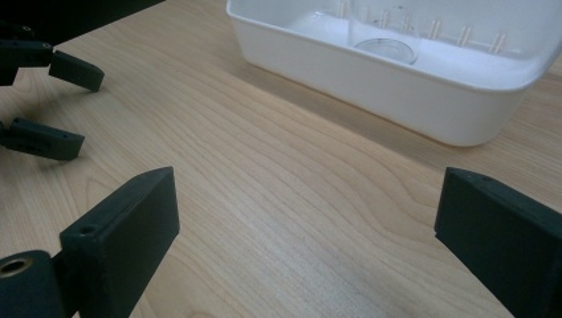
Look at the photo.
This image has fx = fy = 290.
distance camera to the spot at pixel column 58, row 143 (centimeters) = 19.8
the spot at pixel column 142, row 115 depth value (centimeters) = 24.4
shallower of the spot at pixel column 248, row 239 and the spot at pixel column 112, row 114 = spot at pixel column 248, row 239
